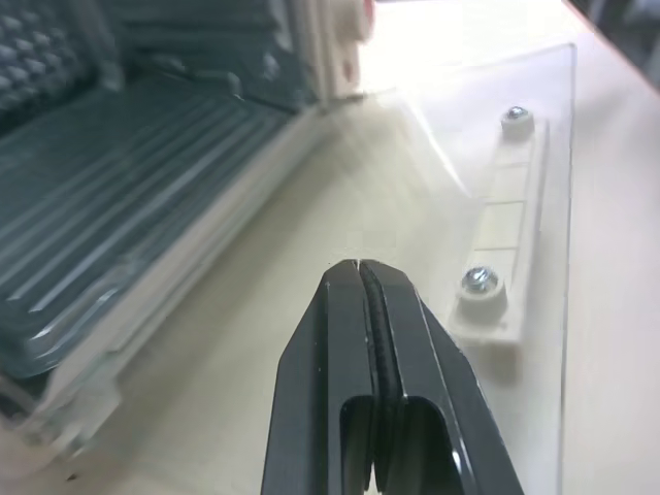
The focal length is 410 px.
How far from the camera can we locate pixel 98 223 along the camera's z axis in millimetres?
212

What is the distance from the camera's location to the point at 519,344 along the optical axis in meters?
0.156

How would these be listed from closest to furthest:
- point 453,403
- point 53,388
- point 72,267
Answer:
point 453,403
point 53,388
point 72,267

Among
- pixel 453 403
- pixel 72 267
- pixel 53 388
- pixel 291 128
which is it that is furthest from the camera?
pixel 291 128

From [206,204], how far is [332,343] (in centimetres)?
16.4

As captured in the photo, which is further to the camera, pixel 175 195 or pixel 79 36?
pixel 79 36

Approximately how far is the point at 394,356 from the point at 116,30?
0.391 meters

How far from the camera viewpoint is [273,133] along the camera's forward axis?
264 millimetres

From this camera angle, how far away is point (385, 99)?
1.126 feet

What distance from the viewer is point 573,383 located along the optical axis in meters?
0.145

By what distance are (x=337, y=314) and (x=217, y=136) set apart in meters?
0.228

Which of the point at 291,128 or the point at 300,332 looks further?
the point at 291,128

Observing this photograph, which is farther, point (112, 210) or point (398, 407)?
point (112, 210)

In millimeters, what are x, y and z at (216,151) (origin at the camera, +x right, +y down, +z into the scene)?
(-71, -61, 254)

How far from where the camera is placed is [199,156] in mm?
252

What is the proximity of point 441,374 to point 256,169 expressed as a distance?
0.624 ft

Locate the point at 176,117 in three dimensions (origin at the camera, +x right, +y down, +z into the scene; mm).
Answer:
(-111, -96, 294)

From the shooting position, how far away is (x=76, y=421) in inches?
5.58

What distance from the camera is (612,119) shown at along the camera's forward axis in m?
0.269

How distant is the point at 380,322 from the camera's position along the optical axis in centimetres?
7.0

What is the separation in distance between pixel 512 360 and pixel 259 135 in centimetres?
19.9

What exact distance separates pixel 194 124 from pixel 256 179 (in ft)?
0.297

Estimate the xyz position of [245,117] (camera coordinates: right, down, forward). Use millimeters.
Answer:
(-59, -94, 287)
